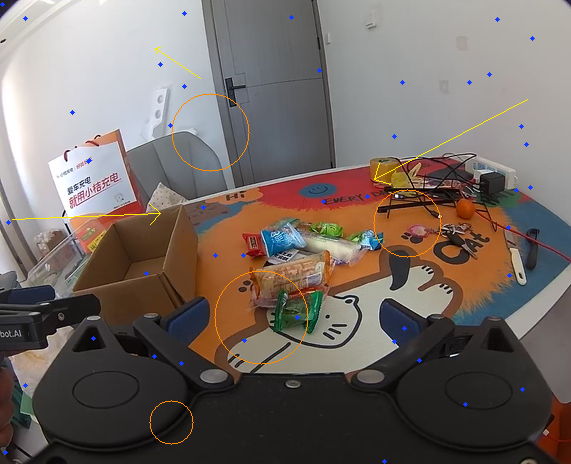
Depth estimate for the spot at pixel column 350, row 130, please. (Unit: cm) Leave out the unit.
176.0
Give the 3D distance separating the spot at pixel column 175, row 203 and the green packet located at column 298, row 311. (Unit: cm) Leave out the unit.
92.3
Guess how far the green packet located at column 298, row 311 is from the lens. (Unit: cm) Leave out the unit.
30.7
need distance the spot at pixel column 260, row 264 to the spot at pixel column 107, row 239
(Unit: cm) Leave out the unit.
28.6
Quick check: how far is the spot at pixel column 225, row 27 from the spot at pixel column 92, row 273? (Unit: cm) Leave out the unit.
202.8
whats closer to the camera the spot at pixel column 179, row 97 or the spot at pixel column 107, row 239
spot at pixel column 107, row 239
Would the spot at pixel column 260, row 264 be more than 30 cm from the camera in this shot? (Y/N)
Y
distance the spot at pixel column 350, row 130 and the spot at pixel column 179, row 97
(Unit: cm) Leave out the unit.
132.0
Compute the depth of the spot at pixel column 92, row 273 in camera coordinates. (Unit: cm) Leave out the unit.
32.5
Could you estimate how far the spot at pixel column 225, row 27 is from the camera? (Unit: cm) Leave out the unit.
151.1
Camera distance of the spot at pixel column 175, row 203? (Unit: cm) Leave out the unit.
104.7
